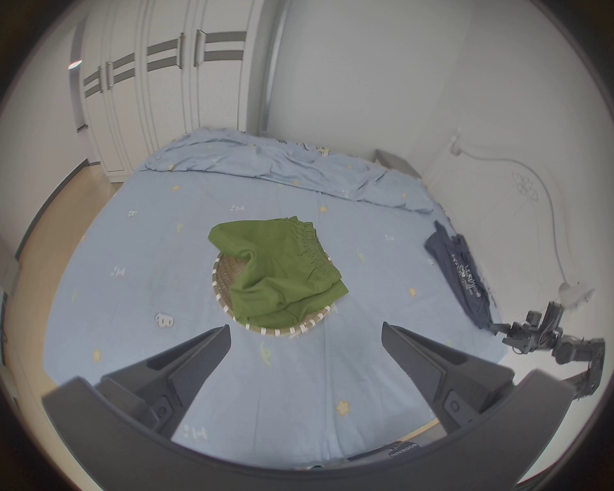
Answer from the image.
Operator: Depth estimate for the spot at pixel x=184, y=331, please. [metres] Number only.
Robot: 0.292
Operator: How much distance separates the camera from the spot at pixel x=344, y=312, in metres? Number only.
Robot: 0.418
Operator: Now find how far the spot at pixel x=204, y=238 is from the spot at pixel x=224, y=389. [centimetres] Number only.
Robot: 39.7
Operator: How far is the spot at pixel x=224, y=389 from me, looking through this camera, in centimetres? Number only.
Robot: 24.9
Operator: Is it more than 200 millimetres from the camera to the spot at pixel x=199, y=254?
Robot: Yep.
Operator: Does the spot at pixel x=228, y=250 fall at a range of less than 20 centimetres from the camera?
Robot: Nope.
